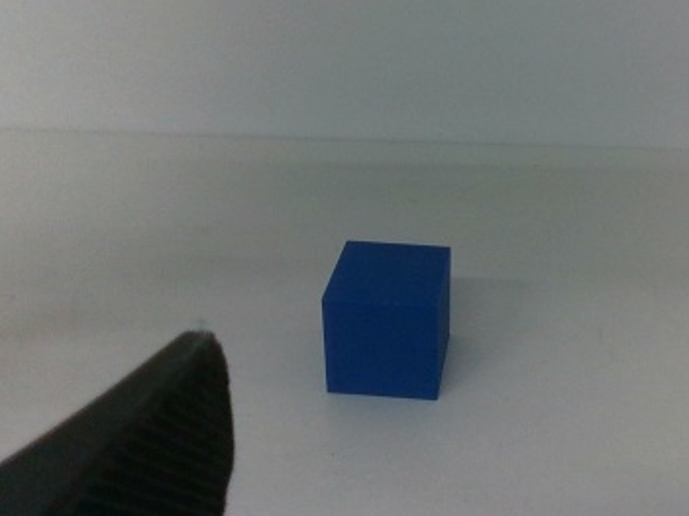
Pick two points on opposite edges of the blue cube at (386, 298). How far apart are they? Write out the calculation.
Physical size ≈ 6.8 cm
Edges: (381, 395), (390, 244)
Apparent size = √((390 − 381)² + (395 − 244)²) = 151 px
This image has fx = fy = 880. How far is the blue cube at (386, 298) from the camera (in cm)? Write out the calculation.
Distance from the camera = focal length × physical size / apparent size = 880 × 6.8 / 151 = 39.6 cm
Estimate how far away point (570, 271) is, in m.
0.500
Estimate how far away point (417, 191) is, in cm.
58.9
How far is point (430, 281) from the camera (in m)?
0.388
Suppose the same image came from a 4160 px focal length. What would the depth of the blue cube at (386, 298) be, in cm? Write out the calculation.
Distance from the camera = focal length × physical size / apparent size = 4160 × 6.8 / 151 = 187.3 cm
